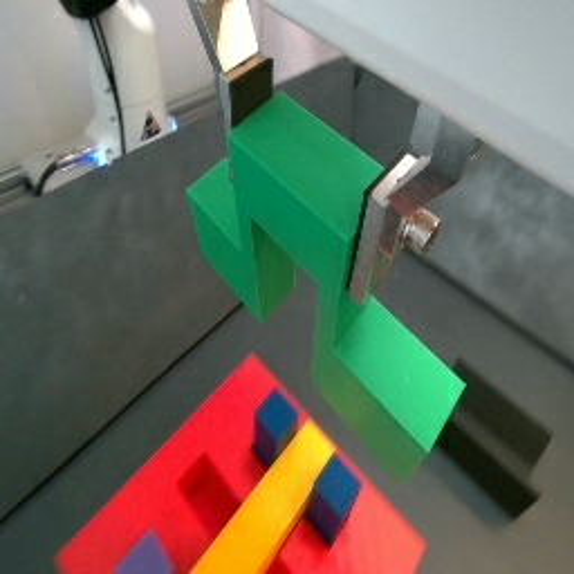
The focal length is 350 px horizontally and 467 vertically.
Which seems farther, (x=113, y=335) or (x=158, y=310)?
(x=158, y=310)

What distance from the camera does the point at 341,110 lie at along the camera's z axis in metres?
0.68

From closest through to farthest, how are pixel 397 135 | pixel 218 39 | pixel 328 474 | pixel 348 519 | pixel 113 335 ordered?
pixel 218 39 < pixel 328 474 < pixel 348 519 < pixel 113 335 < pixel 397 135

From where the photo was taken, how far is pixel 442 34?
2.38 inches

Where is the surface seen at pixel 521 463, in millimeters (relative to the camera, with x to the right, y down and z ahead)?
(291, 157, 419)

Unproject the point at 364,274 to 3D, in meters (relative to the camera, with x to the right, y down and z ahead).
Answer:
(0.030, -0.004, 0.125)

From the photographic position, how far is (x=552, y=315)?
1.721ft

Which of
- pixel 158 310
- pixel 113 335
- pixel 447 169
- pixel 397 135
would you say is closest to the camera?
pixel 447 169

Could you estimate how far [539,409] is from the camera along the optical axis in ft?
1.54

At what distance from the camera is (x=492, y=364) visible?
50.7 cm

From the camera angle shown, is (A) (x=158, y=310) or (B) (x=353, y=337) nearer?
(B) (x=353, y=337)

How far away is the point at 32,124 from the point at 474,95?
90.6 cm

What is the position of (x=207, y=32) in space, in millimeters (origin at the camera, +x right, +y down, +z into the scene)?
(-28, -73, 132)

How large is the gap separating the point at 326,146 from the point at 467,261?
1.740 ft

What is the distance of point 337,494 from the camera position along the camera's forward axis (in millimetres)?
283

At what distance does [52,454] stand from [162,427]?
11.4cm

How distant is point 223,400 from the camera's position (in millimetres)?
384

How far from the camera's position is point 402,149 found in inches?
25.63

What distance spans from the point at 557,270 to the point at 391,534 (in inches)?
16.70

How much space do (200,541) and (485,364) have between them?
1.400ft

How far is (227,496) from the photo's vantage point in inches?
13.82

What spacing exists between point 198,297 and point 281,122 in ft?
1.18

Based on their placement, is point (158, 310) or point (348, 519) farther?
point (158, 310)
